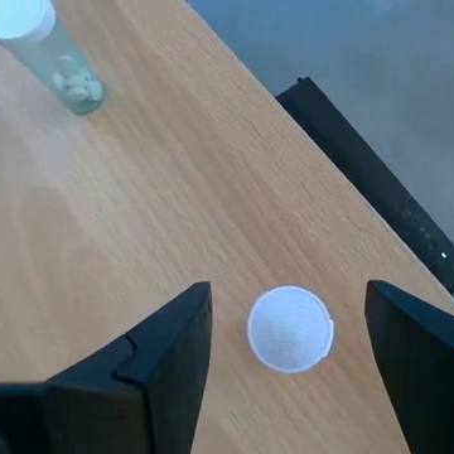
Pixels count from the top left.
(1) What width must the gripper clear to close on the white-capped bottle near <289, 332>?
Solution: 2.7 centimetres.
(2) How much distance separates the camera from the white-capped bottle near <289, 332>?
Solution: 12.6 centimetres.
